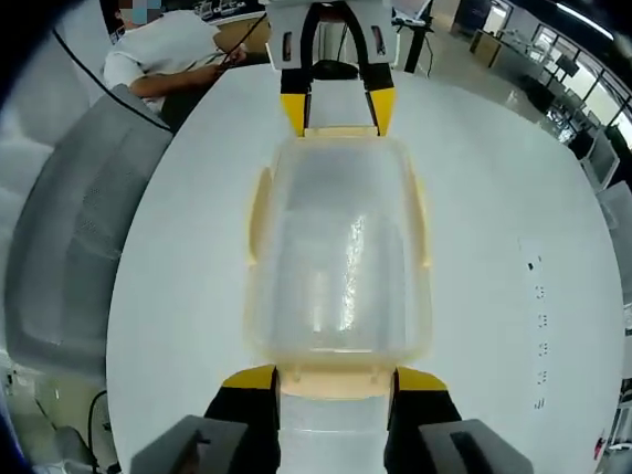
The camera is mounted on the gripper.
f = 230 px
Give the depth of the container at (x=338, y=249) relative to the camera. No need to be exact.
19 cm.
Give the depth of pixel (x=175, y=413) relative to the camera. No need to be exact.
16 cm.
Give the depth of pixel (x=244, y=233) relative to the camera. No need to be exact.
25 cm.
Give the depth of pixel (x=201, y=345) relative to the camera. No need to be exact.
20 cm.
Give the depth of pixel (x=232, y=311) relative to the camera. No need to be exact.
22 cm.
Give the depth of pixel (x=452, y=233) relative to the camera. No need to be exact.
25 cm.
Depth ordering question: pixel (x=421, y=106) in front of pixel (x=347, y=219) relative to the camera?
No.
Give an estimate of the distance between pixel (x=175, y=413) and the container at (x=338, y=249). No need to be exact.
25 cm.
